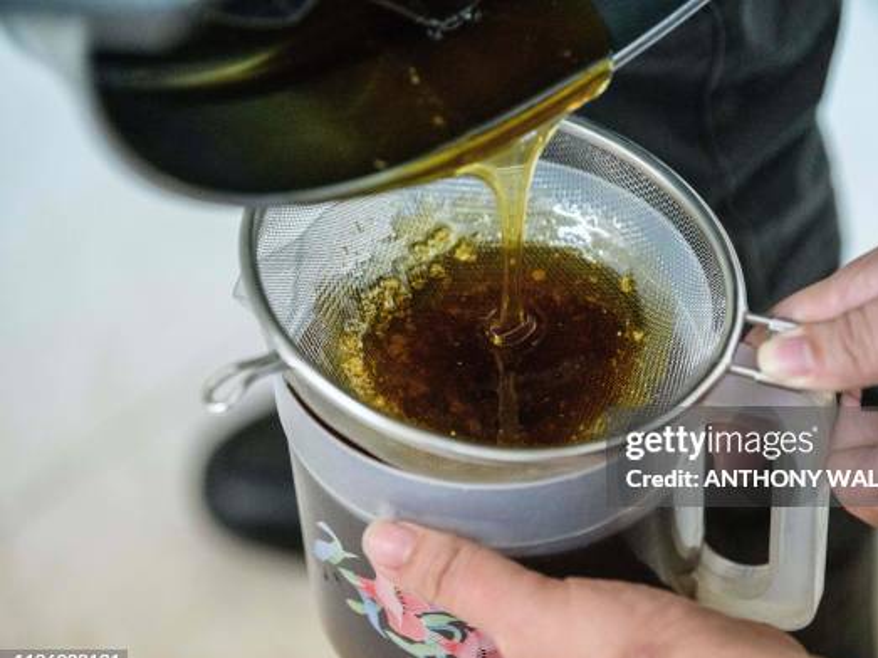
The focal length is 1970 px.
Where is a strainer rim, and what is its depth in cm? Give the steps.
Pixel: (516, 454)
Endpoints: (289, 368), (737, 267)
Size in pixels = √((737 − 289)² + (368 − 267)²) = 459 px
Actual size ≈ 14.4 cm
Depth = focal length × actual size / size in pixels = 1970 × 14.4 / 459 = 61.8 cm
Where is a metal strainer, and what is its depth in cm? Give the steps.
Pixel: (563, 210)
Endpoints: (256, 311), (739, 266)
Size in pixels = √((739 − 256)² + (311 − 266)²) = 485 px
Actual size ≈ 16.5 cm
Depth = focal length × actual size / size in pixels = 1970 × 16.5 / 485 = 67.0 cm
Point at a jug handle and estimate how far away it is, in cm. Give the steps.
Pixel: (786, 548)
Endpoints: (763, 621), (786, 390)
Size in pixels = √((786 − 763)² + (621 − 390)²) = 232 px
Actual size ≈ 7.7 cm
Depth = focal length × actual size / size in pixels = 1970 × 7.7 / 232 = 65.4 cm
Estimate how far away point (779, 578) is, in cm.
65.3
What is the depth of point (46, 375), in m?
0.862
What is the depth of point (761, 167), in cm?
76.9
